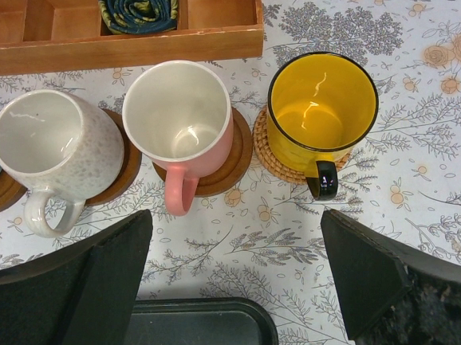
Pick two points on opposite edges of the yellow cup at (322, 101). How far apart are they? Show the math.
True size ≈ 10.8 cm
Edge pixels: (288, 166), (346, 57)
Size in pixels = √((346 − 288)² + (166 − 57)²) = 123 px
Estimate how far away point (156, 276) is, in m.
0.313
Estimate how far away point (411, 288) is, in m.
0.073
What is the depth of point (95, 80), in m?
0.366
